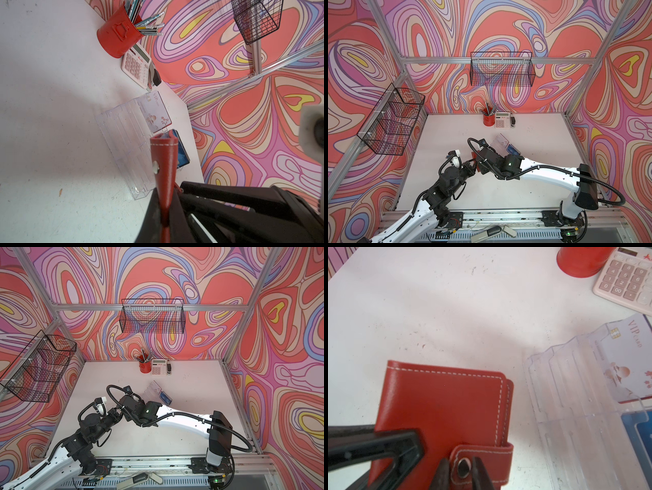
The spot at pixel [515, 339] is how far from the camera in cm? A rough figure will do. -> 34 cm
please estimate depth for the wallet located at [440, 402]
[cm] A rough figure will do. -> 9 cm
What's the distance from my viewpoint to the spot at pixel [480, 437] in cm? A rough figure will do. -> 10 cm
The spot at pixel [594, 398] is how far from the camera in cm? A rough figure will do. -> 25 cm
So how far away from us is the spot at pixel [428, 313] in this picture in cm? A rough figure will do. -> 34 cm
